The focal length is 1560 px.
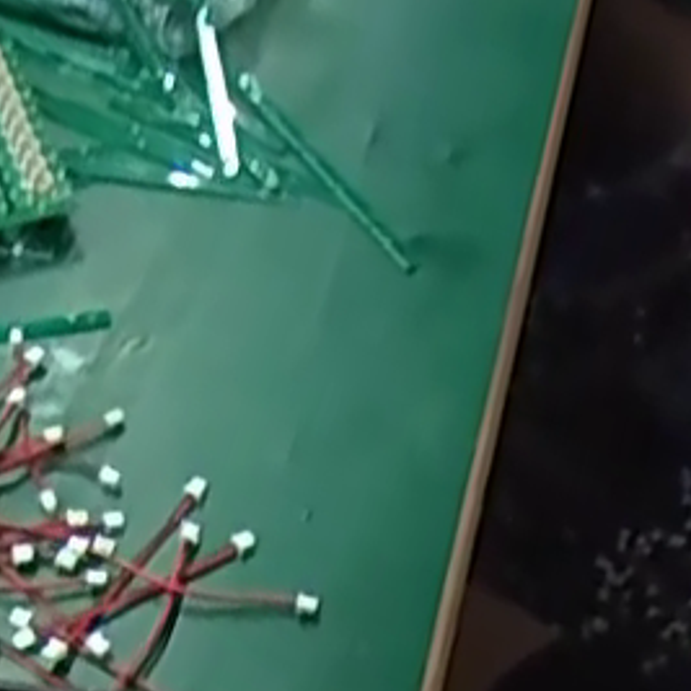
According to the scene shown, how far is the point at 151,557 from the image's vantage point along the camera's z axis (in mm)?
354

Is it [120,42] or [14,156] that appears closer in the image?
[14,156]

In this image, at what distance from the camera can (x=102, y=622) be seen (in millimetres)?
340

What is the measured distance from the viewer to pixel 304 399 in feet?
1.26

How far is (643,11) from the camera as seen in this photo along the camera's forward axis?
114.0cm

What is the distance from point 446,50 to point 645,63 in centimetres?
72.0

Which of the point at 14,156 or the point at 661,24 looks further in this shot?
the point at 661,24

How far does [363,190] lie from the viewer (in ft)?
1.42

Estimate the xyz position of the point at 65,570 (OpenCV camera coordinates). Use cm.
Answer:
(-6.3, 5.1, 34.8)

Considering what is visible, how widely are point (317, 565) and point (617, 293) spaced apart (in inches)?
19.34

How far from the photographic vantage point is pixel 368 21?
19.81 inches

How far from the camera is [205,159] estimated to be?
0.45m

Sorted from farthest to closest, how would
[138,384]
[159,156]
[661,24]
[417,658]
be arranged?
[661,24] > [159,156] > [138,384] > [417,658]

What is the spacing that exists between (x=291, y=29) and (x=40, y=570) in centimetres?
21.6

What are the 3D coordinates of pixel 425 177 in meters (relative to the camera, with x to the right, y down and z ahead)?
(0.022, -0.047, 0.439)

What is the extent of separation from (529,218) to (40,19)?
0.559 feet

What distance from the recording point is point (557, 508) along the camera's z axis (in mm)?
743

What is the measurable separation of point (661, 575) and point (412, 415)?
14.90 inches

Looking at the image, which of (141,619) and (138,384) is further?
(138,384)

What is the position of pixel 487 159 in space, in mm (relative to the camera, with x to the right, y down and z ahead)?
(40, -53, 449)

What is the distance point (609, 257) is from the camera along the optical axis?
0.83 meters

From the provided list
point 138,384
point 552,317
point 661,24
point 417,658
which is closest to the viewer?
point 417,658

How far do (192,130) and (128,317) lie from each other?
0.245 feet
